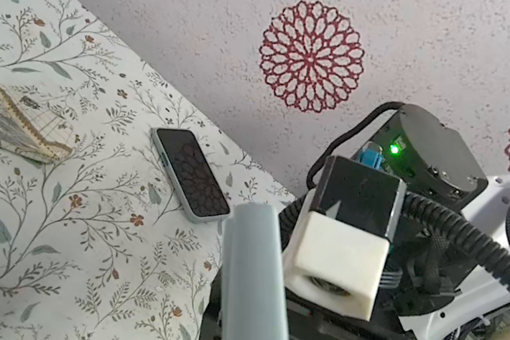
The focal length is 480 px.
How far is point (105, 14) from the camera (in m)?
0.853
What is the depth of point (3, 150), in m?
0.527
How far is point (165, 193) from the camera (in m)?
0.626
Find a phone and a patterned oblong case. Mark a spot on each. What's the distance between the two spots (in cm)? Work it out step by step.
Phone: pixel (178, 147), depth: about 67.9 cm
Patterned oblong case: pixel (6, 118), depth: about 51.4 cm
Difference in the image plane: about 15.6 cm
Depth difference = 67.9 - 51.4 = 16.5 cm
Straight-line distance = sqrt(difference in the image plane^2 + depth difference^2) = sqrt(15.6^2 + 16.5^2) = 22.7 cm
